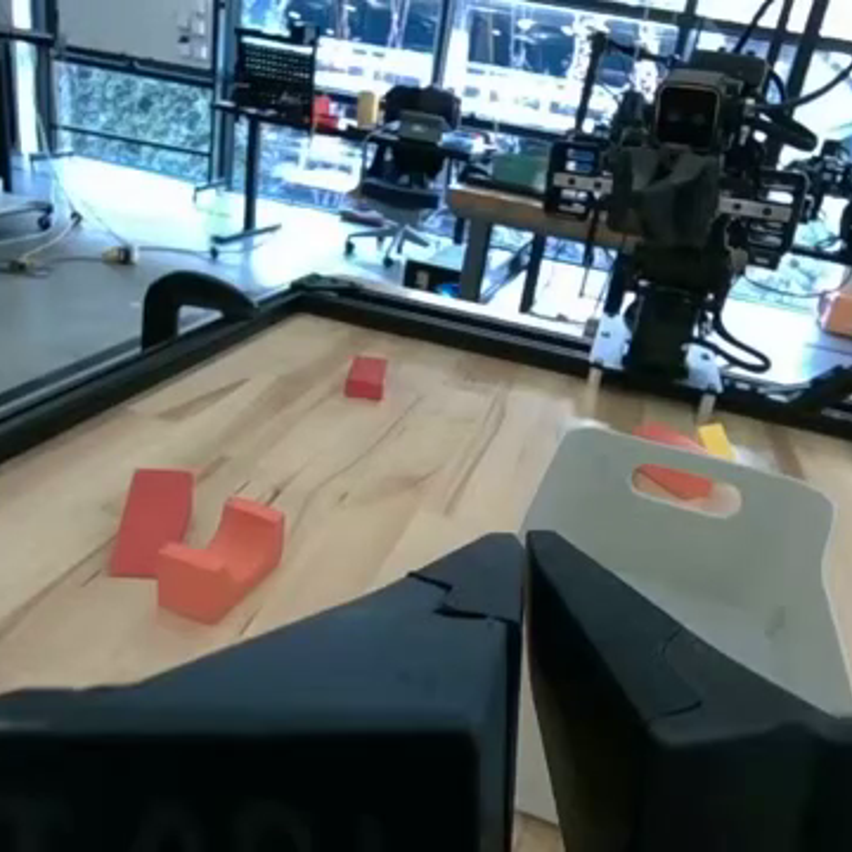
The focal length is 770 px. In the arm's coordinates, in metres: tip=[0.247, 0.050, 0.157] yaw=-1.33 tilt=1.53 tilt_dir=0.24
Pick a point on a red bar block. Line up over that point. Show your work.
Red bar block: at (209, 578)
Going straight down, the gripper lands: below the picture
Error right in the picture ≈ -0.094 m
Error up in the picture ≈ 0.193 m
Picture right, in the arm's axes = (cos(yaw), sin(yaw)) = (cos(-1.33), sin(-1.33)) = (0.238, -0.971)
Picture up, in the arm's axes = (-sin(yaw), cos(yaw)) = (0.971, 0.238)
Move = error right × picture right + error up × picture up = -0.094 × (0.238, -0.971) + 0.193 × (0.971, 0.238) = (0.165, 0.137) m
Target = tip + move = (0.247, 0.050) + (0.165, 0.137) = (0.412, 0.187) m
Length of the move = √(0.165² + 0.137²) = 0.214 m
Lined up before the move (within 0.02 m)? 0.214 ≥ 0.02, so no
